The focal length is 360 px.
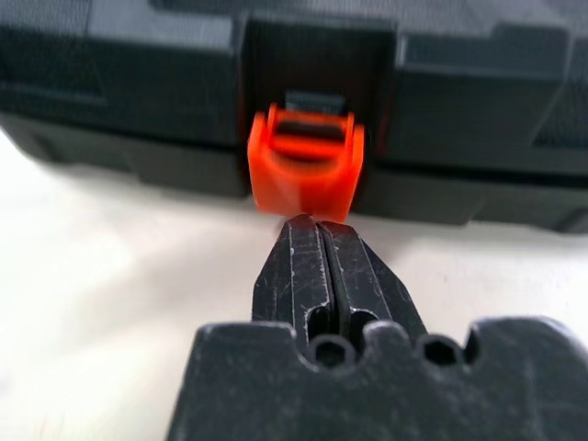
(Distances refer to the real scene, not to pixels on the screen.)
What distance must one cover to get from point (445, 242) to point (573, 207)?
0.039 meters

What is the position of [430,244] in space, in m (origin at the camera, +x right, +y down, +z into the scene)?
(0.048, 0.009, 0.122)

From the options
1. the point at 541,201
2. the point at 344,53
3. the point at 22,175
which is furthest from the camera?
the point at 22,175

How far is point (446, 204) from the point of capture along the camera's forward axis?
0.115 m

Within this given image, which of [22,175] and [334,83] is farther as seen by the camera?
[22,175]

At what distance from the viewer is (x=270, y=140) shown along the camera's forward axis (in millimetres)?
91

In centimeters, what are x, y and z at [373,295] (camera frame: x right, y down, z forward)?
(1.5, 1.4, 6.5)

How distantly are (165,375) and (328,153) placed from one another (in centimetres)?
7.3

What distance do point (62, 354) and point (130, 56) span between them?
0.269 ft

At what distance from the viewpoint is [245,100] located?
3.55 inches

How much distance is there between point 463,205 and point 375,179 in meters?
0.032

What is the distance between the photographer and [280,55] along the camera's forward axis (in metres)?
0.085

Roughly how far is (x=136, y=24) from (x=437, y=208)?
9.9 cm

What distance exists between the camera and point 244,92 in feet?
0.290

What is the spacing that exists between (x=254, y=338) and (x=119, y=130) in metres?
0.080

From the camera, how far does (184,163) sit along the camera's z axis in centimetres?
11.3

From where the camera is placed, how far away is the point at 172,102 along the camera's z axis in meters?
0.092

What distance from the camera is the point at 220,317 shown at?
108mm

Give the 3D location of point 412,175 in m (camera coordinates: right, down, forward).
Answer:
(0.034, -0.012, 0.101)

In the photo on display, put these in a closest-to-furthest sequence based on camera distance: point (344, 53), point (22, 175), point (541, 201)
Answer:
point (344, 53), point (541, 201), point (22, 175)

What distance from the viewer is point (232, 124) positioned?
0.308ft

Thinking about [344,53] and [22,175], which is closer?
[344,53]
